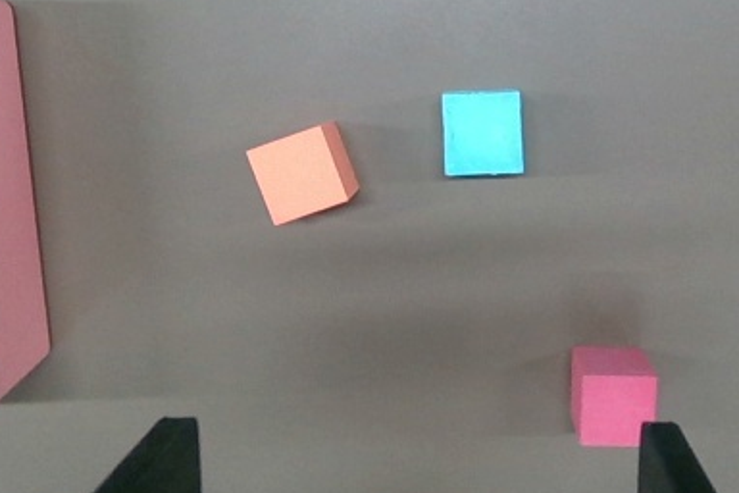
Is the width of the sky-blue foam cube at (484, 120) smaller than 3.1 cm?
A: No
B: Yes
=> A
Going by the photo, to move the block at (303, 168) to where the sky-blue foam cube at (484, 120) is, would you go right or left?
A: right
B: left
=> A
